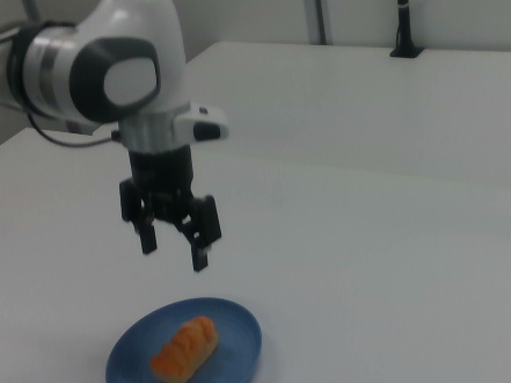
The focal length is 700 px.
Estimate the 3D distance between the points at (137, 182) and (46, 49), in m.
0.200
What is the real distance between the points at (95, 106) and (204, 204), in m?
0.196
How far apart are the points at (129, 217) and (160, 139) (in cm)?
16.4
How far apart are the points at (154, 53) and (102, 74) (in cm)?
8.5
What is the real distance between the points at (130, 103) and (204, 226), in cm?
19.0
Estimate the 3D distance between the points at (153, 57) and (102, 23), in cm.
6.3
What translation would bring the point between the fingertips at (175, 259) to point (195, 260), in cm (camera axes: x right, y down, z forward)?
3.3, -0.2, -4.0
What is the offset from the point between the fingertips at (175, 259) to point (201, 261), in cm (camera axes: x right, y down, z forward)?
4.0, 0.0, -3.9
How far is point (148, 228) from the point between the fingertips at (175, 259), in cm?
5.6
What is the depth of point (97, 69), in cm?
70.9
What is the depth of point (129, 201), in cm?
92.7
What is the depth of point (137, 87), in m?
0.747
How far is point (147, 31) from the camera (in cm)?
76.7
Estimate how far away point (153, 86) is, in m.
0.768
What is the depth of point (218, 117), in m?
0.847
